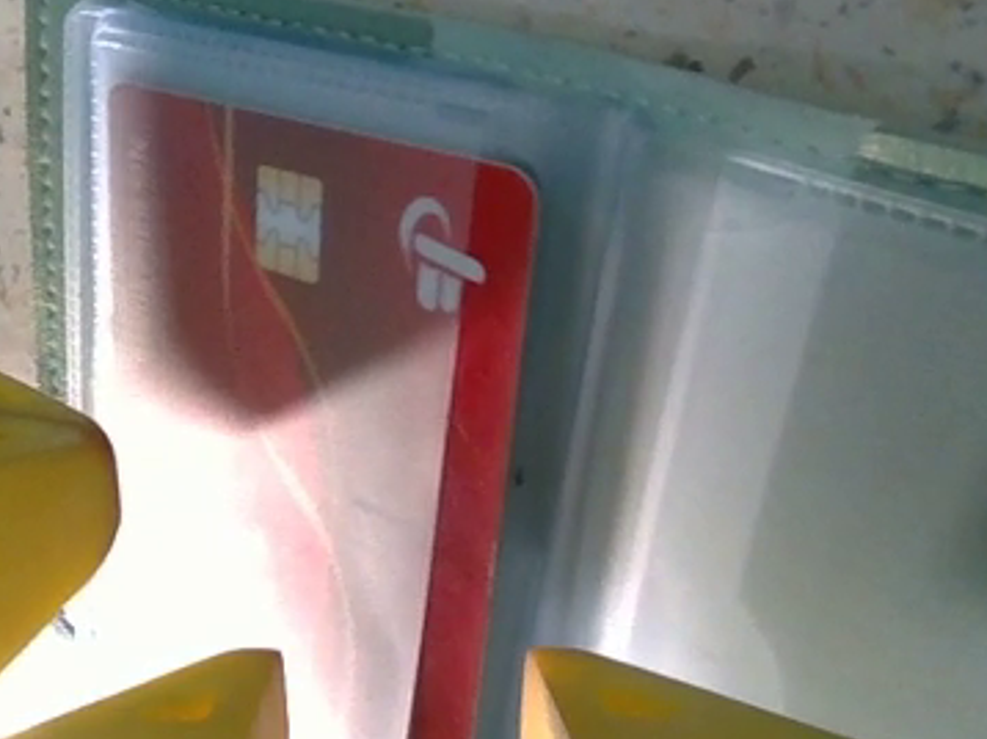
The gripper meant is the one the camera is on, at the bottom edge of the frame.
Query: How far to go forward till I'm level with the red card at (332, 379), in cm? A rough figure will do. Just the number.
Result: 3
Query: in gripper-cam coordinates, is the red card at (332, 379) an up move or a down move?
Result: up
